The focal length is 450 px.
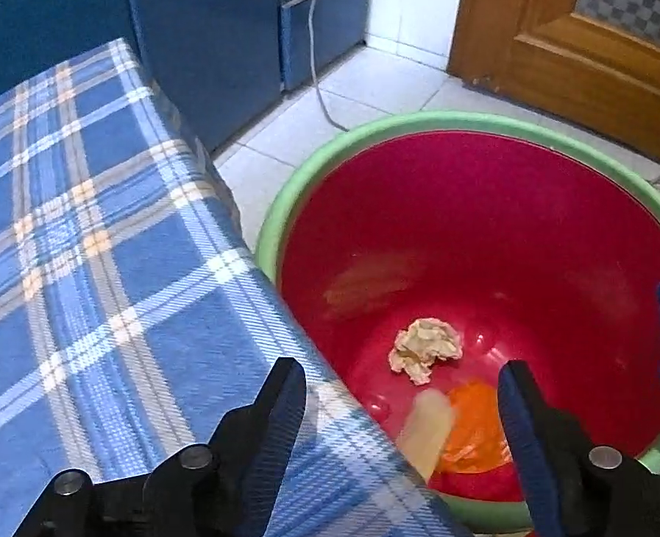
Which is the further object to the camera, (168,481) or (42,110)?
(42,110)

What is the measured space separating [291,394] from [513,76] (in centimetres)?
119.7

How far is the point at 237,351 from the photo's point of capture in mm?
155

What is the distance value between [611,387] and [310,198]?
24.1 centimetres

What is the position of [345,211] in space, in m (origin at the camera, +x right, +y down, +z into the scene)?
(0.009, -0.035, 0.278)

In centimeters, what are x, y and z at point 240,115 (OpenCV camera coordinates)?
(-21.9, -35.3, 101.3)

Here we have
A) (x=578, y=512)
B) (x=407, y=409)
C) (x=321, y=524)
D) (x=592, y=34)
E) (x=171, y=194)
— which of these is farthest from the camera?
(x=592, y=34)

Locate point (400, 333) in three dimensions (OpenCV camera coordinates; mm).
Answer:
(65, 61, 417)

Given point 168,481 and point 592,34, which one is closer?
point 168,481

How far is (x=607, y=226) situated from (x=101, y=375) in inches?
11.77

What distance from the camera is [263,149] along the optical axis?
3.415 ft

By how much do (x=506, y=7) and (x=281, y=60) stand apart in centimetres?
57.4

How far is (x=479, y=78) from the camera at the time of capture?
112.6 centimetres

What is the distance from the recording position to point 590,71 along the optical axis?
0.922m

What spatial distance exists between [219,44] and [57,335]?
81.8 cm

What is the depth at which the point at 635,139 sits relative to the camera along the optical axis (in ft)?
3.227

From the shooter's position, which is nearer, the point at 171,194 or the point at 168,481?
the point at 168,481

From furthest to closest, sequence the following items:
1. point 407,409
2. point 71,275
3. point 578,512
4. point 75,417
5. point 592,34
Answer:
point 592,34 → point 407,409 → point 71,275 → point 75,417 → point 578,512

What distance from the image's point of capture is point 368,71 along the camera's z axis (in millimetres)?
1221

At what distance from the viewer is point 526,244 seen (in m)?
0.333

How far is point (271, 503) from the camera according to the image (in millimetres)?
89

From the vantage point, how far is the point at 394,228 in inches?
12.79

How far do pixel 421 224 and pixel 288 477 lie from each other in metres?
0.238
